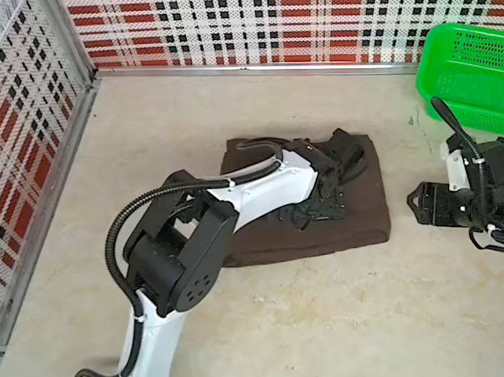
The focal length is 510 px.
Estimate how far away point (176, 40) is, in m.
1.245
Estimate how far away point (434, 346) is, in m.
0.840
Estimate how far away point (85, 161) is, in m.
1.093
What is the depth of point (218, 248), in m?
0.543
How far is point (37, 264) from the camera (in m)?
0.934
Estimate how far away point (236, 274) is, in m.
0.922
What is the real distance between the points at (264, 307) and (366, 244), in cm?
21.1
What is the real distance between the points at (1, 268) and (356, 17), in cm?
89.8
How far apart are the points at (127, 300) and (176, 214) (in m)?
0.103
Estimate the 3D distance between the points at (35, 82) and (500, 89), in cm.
103.8
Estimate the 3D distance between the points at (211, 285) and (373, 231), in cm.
40.3
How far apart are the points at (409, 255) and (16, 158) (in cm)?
78.0
